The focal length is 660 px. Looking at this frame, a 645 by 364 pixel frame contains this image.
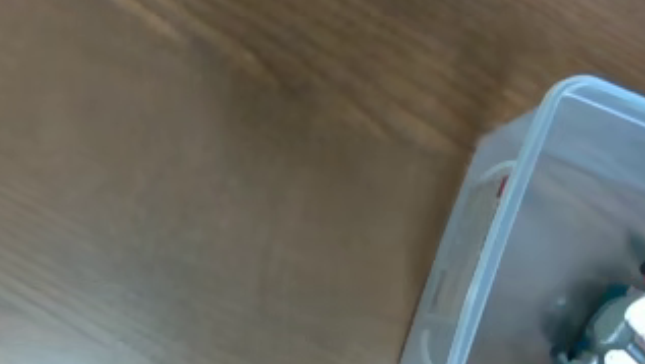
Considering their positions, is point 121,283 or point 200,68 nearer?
point 121,283

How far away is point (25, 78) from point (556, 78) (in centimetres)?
32.1

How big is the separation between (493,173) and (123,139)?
0.672ft

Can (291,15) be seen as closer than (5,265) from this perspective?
No

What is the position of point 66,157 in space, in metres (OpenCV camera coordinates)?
(-0.146, -0.014, 0.366)

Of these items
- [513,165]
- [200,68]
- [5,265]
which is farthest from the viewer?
[200,68]

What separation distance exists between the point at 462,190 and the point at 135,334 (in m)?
0.212

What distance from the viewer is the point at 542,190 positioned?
43.0 cm

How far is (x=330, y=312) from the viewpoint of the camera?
392mm

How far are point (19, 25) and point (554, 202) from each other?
0.337m

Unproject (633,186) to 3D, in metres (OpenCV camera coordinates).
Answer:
(0.194, 0.004, 0.442)

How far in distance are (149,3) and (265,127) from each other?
0.321 ft

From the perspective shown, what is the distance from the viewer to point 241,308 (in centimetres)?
38.0

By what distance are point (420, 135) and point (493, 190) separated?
80 mm

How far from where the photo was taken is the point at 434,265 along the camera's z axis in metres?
0.403

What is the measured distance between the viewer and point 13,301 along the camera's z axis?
0.351 meters

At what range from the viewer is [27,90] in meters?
0.365

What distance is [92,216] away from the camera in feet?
1.202

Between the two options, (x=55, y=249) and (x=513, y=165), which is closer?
(x=513, y=165)

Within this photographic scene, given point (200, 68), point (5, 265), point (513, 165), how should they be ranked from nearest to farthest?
point (513, 165)
point (5, 265)
point (200, 68)

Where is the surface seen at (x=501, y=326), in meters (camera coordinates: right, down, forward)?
(0.109, 0.090, 0.415)

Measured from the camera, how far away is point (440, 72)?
423mm

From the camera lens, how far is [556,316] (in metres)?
0.424
